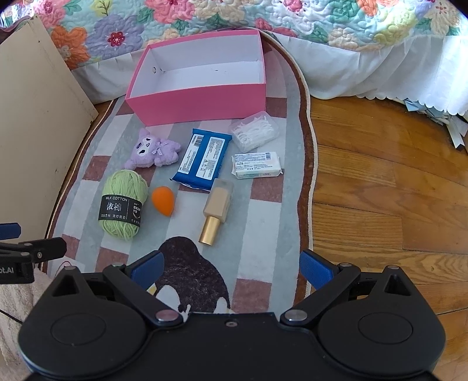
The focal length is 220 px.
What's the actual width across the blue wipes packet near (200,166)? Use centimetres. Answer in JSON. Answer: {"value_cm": 7.4}
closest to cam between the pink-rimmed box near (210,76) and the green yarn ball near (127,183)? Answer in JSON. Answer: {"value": "green yarn ball"}
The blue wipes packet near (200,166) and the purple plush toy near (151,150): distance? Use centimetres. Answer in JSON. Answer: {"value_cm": 10.4}
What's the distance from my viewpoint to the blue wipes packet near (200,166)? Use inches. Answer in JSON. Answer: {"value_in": 15.4}
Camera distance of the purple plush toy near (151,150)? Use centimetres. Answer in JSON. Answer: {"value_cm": 39.2}
